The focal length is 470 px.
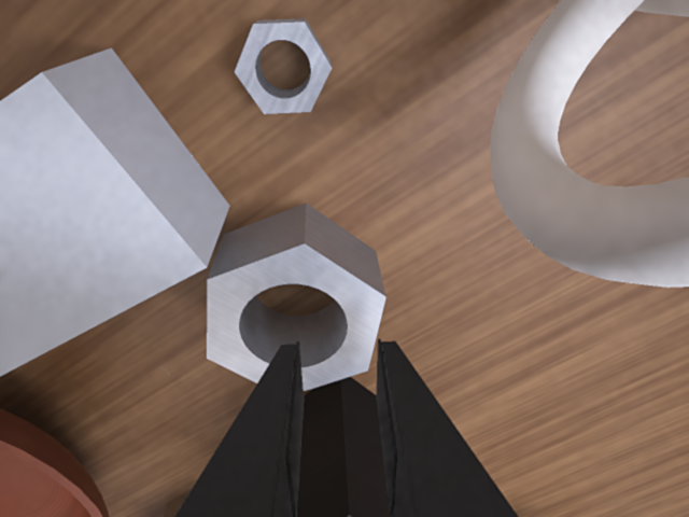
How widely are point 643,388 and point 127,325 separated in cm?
16.1

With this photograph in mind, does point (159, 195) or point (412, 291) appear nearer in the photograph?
point (159, 195)

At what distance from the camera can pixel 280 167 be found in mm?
107

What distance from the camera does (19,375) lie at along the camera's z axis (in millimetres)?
136

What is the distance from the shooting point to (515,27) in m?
0.095

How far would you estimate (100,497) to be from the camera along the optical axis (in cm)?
13.7

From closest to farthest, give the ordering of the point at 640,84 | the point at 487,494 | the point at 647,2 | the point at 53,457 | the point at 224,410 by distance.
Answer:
the point at 487,494, the point at 647,2, the point at 640,84, the point at 53,457, the point at 224,410

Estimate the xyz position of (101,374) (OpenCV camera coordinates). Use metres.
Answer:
(-0.071, 0.034, 0.137)

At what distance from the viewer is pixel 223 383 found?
5.58 inches

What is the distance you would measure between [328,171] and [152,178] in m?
0.040

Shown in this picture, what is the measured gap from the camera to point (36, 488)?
156mm

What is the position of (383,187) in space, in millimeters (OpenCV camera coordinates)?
(9, -17, 111)

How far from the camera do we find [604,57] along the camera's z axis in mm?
99

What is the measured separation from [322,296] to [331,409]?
0.107ft

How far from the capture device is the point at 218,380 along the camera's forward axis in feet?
0.462

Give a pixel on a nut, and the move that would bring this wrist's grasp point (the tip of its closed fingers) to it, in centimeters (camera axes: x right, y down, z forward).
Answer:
[294, 260], offset (-0.9, -2.3, -0.2)

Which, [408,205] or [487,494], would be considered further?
[408,205]

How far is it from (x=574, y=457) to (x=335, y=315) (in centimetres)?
11.4

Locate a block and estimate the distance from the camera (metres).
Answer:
(341, 453), 0.117 metres
